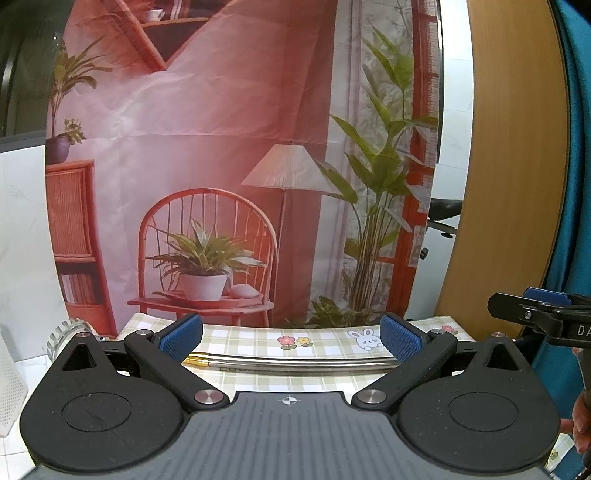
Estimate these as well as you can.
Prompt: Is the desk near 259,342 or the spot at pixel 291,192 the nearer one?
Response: the desk near 259,342

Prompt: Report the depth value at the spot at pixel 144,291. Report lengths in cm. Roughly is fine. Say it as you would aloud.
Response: seventy-two centimetres

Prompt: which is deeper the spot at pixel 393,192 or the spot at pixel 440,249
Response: the spot at pixel 440,249

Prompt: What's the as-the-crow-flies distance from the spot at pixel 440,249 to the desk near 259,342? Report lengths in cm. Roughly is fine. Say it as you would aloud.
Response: ninety centimetres

